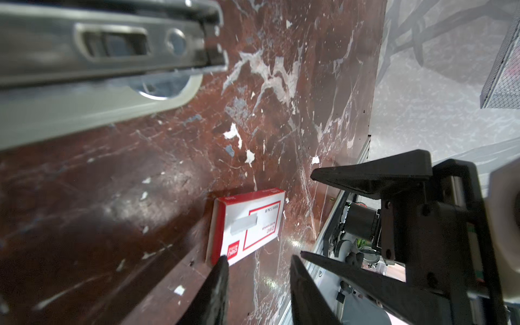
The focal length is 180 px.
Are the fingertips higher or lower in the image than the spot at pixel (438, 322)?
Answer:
higher
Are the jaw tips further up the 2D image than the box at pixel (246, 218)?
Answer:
no
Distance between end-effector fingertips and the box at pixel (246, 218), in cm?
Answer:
3.0
